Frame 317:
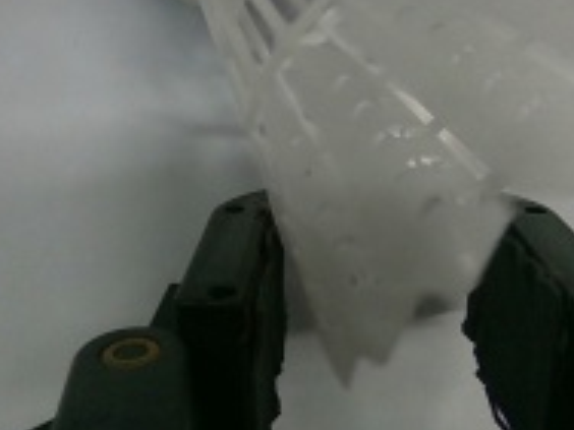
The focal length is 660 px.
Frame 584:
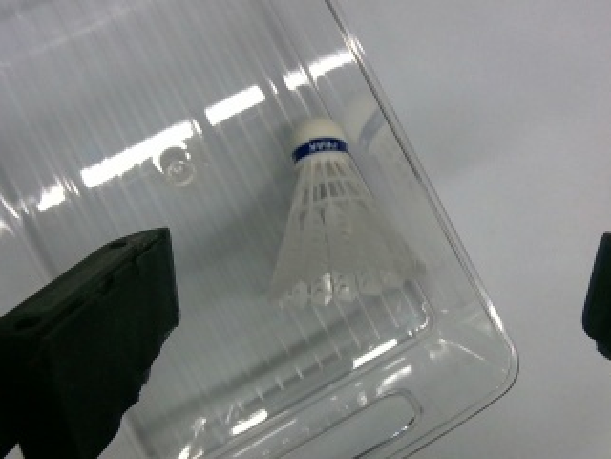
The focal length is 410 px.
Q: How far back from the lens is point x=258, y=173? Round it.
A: 20 cm
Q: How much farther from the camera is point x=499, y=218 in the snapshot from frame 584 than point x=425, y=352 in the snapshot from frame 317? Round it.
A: 9 cm
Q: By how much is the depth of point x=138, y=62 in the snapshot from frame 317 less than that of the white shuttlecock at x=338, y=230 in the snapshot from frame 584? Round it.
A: 9 cm
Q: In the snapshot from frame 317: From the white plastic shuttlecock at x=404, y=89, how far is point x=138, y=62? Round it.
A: 5 cm
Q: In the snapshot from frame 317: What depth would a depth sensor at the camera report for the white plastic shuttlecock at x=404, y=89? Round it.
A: 8 cm
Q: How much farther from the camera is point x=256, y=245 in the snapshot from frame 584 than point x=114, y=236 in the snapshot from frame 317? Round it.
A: 9 cm
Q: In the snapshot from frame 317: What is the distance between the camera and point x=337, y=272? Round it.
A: 9 cm
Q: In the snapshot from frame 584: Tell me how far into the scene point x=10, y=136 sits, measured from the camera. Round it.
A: 20 cm
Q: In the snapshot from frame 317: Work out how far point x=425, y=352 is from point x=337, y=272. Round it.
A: 3 cm
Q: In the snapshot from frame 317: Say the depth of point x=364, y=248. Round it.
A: 8 cm
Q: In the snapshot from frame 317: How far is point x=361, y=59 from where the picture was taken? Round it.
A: 8 cm
